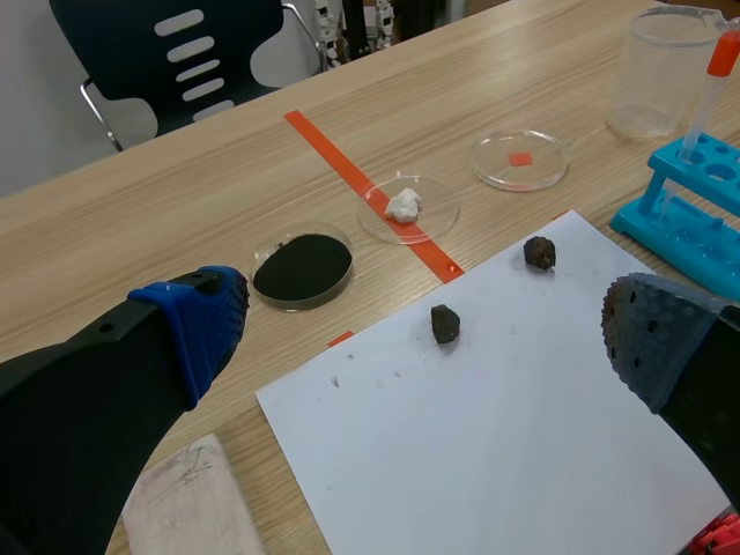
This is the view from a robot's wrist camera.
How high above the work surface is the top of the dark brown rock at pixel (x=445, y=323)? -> 0.019 m.
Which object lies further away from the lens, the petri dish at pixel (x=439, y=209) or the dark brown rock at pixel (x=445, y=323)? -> The petri dish.
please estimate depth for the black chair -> 1.009 m.
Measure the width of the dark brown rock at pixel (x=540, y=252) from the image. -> 0.023 m.
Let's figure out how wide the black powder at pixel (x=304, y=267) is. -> 0.080 m.
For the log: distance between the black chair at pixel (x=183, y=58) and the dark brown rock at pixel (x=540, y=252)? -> 0.992 m.
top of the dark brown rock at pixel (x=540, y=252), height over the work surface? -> 0.021 m.
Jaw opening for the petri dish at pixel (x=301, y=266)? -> 0.086 m.
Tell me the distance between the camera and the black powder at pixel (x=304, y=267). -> 0.378 m.
